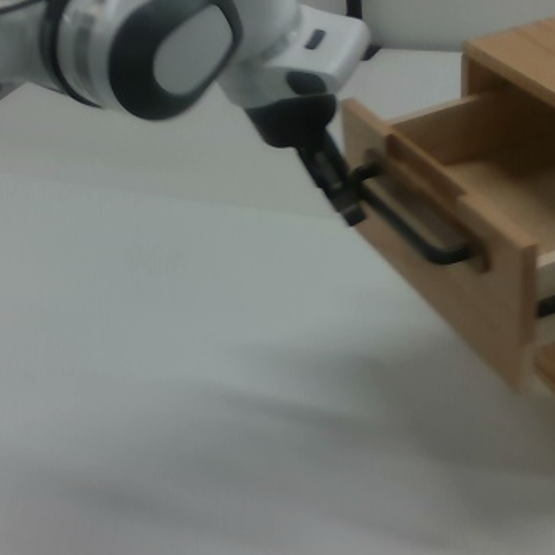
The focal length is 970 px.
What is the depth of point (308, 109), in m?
0.794
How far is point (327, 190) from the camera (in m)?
0.815
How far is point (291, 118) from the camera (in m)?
0.795
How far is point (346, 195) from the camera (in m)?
0.837
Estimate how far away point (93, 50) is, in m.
0.683
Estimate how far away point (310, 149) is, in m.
0.817
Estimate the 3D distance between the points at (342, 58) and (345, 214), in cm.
19.6
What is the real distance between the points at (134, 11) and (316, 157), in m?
0.227
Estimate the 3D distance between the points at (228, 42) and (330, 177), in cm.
17.1
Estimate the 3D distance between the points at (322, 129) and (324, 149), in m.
0.017
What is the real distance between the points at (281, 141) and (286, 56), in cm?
9.1
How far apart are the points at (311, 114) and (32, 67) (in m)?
0.228
